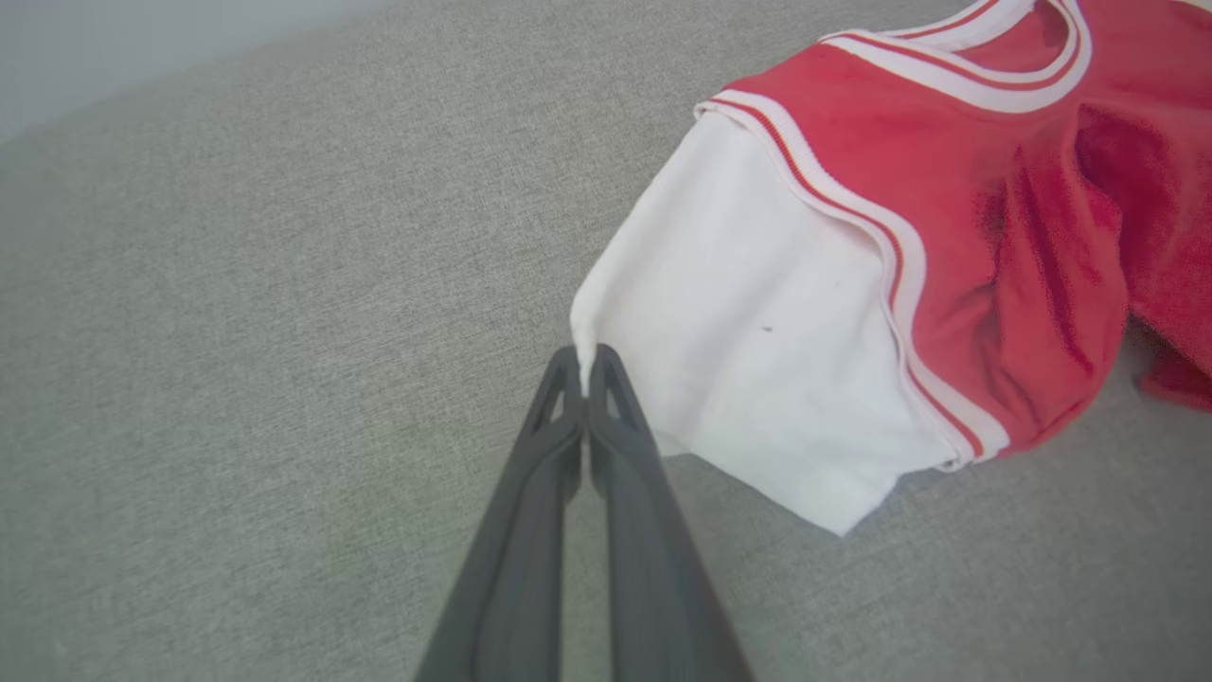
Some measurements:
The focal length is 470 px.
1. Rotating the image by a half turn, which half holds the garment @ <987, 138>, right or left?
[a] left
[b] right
a
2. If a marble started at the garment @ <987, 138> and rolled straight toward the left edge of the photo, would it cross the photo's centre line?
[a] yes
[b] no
a
